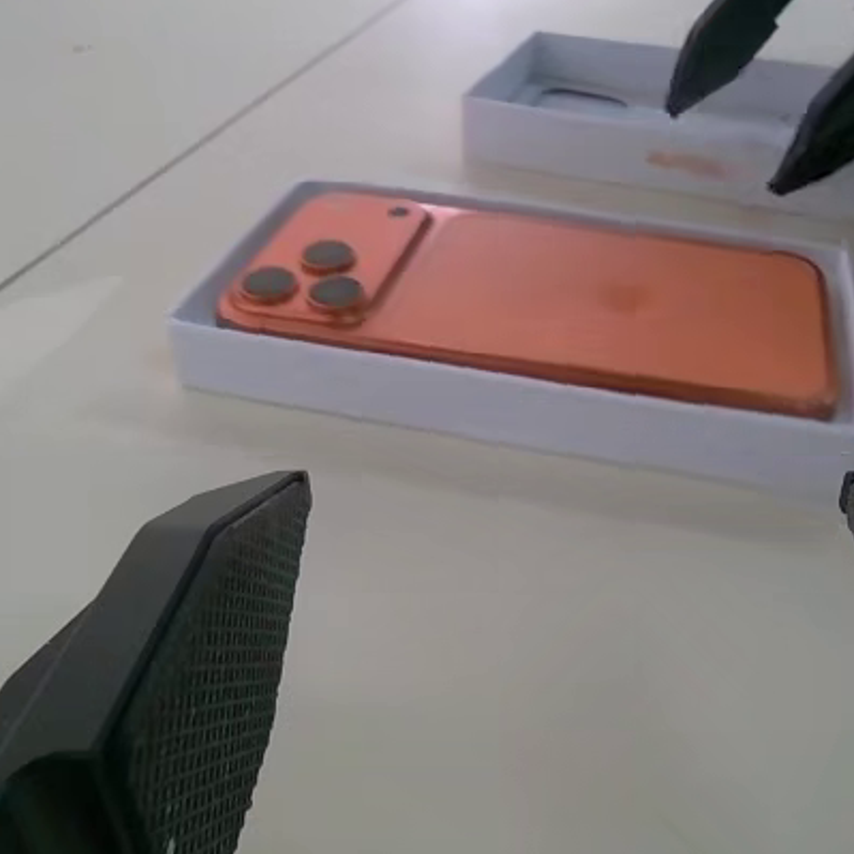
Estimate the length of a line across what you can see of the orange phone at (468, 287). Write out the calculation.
True span ≈ 16.5 cm
Opposite edges: (254, 256), (830, 340)
Span in the image = √((830 − 254)² + (340 − 256)²) = 582 px
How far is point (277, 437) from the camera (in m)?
0.232
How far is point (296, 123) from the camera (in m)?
0.389
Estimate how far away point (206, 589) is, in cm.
7.0
